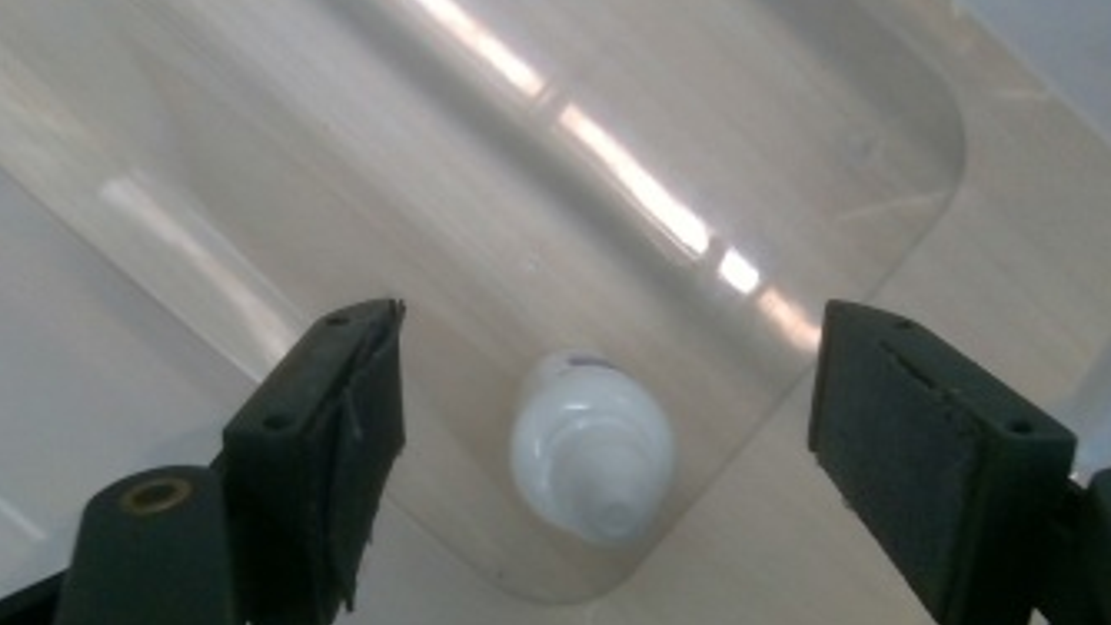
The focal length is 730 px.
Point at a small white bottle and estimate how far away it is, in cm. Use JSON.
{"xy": [593, 440], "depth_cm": 18.5}
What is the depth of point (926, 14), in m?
0.183
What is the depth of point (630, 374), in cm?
18.4
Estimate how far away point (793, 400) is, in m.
0.186
